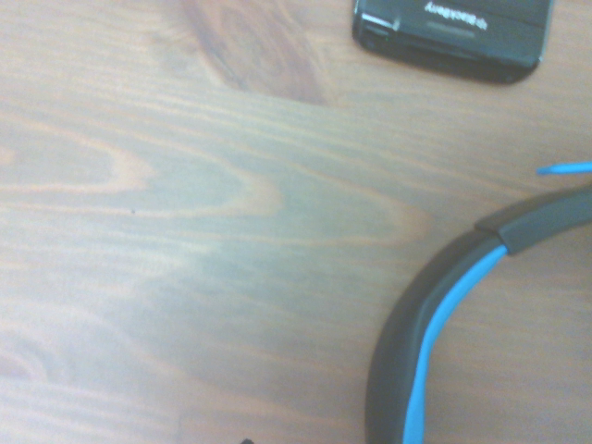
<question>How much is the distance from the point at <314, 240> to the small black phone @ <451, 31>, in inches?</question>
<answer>2.9 inches.</answer>
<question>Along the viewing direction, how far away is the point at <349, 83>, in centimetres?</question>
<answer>17.5 centimetres.</answer>
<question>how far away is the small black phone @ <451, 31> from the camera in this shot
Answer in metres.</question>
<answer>0.167 metres.</answer>
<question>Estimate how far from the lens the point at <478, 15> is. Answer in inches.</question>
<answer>6.6 inches.</answer>
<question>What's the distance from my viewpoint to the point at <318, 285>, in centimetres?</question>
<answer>17.0 centimetres.</answer>
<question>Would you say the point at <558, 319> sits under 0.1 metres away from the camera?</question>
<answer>No.</answer>
